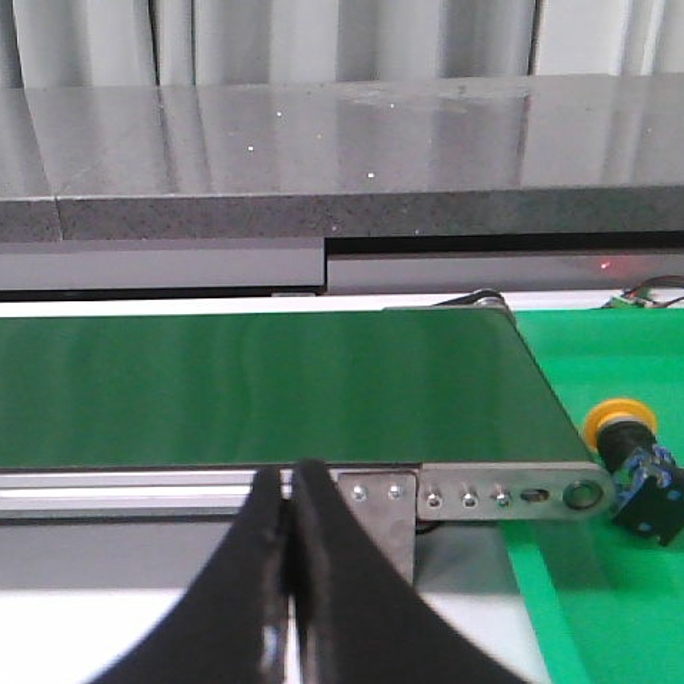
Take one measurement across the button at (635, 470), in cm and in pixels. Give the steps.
True span ≈ 8.1 cm
Endpoints: (593, 410), (679, 532)
Apparent span = sqrt((679 - 593)^2 + (532 - 410)^2) = 149 px
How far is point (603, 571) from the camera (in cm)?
33.1
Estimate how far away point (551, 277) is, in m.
0.610
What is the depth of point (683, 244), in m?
0.595
